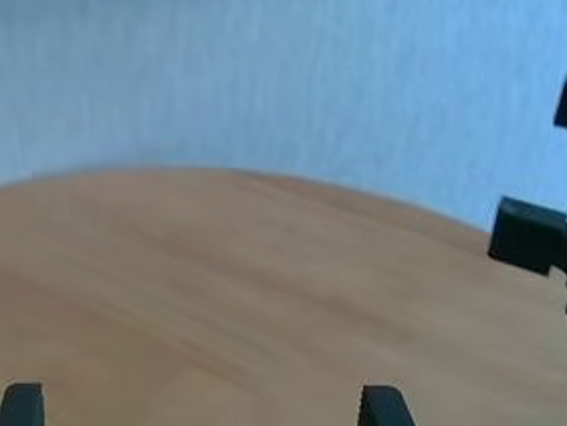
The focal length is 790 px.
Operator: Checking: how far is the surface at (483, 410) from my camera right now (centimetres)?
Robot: ~42 centimetres.
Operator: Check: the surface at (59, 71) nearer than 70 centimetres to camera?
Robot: Yes.
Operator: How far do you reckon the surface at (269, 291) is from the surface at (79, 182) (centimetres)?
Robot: ~18 centimetres.
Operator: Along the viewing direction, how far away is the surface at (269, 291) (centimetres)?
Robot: ~49 centimetres.
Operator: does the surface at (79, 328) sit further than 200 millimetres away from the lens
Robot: Yes.
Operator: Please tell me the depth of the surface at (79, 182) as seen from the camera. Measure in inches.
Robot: ~22 inches.
